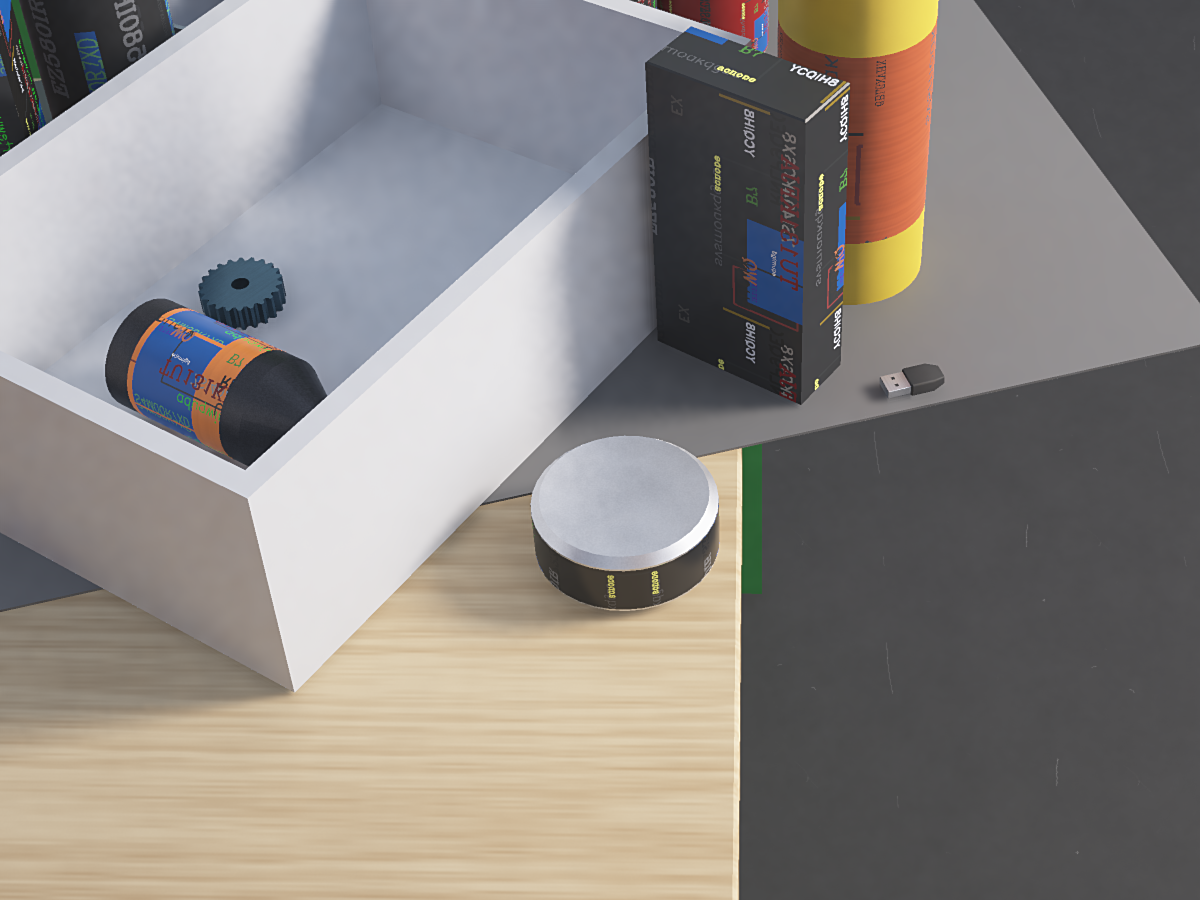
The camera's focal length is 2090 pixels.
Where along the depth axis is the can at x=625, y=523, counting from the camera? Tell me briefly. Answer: Maybe 92.6 cm.
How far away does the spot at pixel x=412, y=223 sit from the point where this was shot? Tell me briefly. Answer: Approximately 114.3 cm.
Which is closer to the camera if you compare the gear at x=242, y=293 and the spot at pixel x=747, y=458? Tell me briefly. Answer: The gear at x=242, y=293 is nearer.
